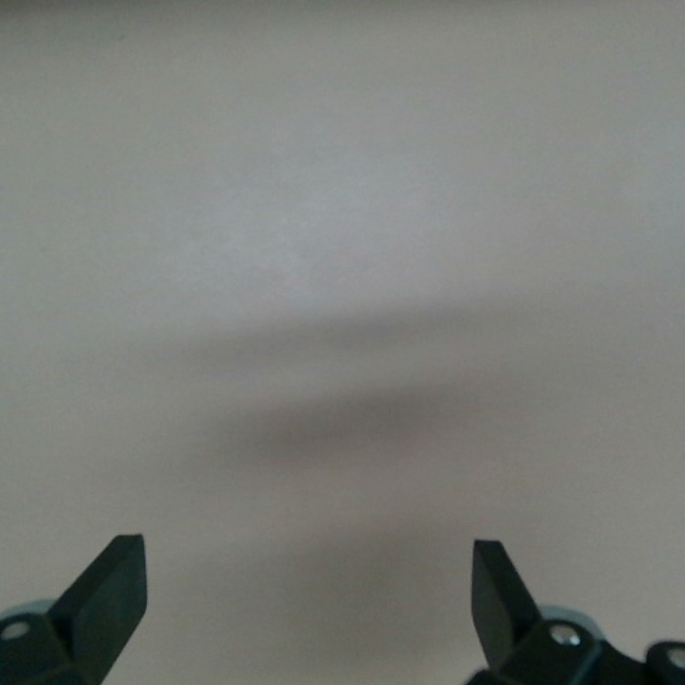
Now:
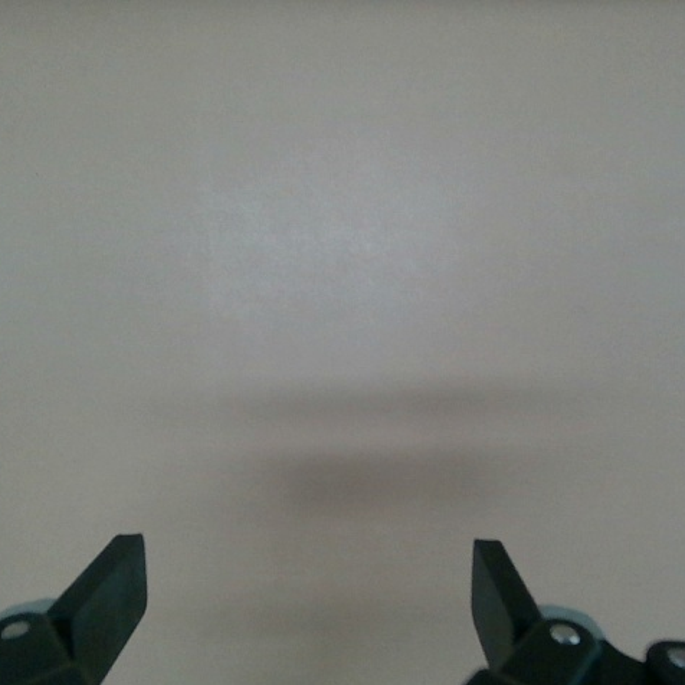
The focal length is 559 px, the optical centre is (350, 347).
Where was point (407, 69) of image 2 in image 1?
[442, 91]
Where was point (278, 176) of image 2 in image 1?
[313, 224]
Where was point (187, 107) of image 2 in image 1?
[203, 158]
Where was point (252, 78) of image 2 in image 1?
[272, 118]
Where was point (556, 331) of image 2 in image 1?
[624, 356]
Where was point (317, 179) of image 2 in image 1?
[356, 222]
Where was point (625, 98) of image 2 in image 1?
[678, 98]
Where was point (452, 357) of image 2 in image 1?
[518, 396]
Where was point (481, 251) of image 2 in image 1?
[539, 280]
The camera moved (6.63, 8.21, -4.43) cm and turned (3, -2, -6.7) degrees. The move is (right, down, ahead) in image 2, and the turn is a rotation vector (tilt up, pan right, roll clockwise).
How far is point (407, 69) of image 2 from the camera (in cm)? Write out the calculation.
Match in image 1: (442, 91)
Lens distortion: small
Corrected for the turn = (442, 91) rotated by (-3, 2, 6.7) degrees = (487, 137)
Shift in x = 487 − 407 = 80 px
Pixels from centre = 487 − 350 = 137 px
Depth = (focal length × move right − pixels from centre × move ahead) ÷ shift = (559 × 6.63 − 137 × (-4.43)) ÷ 80 = (3706.17 − (-606.91)) ÷ 80 = 4313.08 ÷ 80 = 53.9 cm
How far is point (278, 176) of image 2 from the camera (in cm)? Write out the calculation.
Match in image 1: (313, 224)
Lens distortion: small
Corrected for the turn = (313, 224) rotated by (-3, 2, 6.7) degrees = (346, 252)
Shift in y = 252 − 176 = 76 px
Pixels from centre = 252 − 347 = -95 px
Depth = (focal length × move down − pixels from centre × move ahead) ÷ shift = (559 × 8.21 − (-95) × (-4.43)) ÷ 76 = (4589.39 − 420.85) ÷ 76 = 4168.54 ÷ 76 = 54.8 cm
